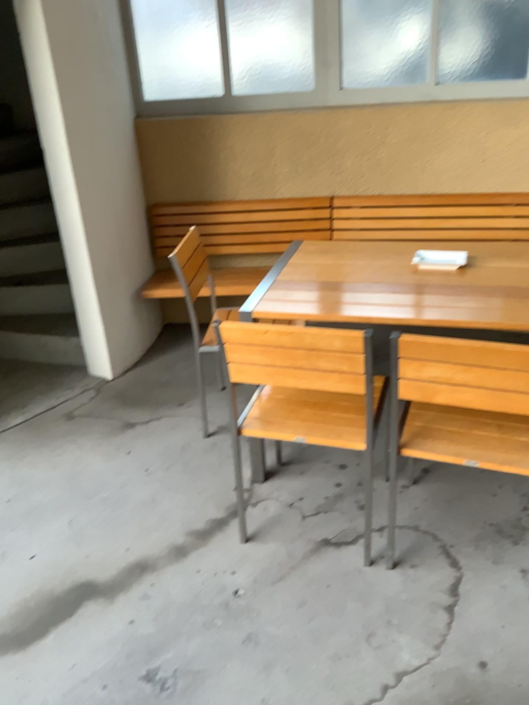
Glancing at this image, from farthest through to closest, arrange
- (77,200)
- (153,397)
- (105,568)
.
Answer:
(153,397) > (77,200) > (105,568)

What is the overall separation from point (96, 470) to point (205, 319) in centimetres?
79

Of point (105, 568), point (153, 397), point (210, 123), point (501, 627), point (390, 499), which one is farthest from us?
point (210, 123)

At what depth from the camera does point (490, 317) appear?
77.3 inches

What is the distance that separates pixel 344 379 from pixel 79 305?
1845 mm

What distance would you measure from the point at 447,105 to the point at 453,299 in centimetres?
159

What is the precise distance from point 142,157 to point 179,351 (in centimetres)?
115

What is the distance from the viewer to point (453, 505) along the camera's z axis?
2249mm

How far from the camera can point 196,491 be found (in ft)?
7.91

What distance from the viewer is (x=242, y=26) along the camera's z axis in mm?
3327

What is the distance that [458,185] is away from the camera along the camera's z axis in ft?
10.8

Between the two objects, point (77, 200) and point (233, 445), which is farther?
point (77, 200)

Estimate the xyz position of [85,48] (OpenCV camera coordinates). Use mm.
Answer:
(-842, -1427, 2838)

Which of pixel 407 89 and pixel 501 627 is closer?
pixel 501 627

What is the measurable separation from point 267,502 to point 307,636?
618 mm

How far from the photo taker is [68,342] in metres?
3.46

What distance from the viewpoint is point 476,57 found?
3193 mm

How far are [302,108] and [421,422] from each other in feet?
7.10

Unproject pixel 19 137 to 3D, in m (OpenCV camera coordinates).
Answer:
(-1.73, -1.52, 4.29)

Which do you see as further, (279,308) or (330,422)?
(279,308)

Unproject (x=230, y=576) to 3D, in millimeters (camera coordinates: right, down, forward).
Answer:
(-109, 728, 1994)

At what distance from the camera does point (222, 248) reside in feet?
11.8

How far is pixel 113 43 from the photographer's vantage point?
123 inches
